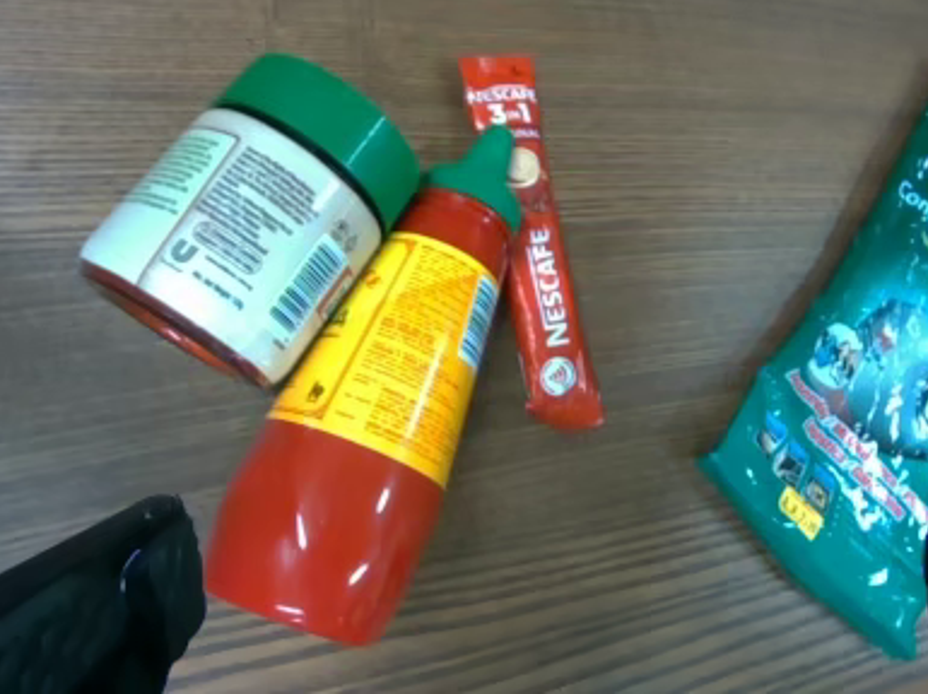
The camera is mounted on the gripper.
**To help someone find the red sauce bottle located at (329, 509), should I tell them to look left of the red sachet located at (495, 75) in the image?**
yes

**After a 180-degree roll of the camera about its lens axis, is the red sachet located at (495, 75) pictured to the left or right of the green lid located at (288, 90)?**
left

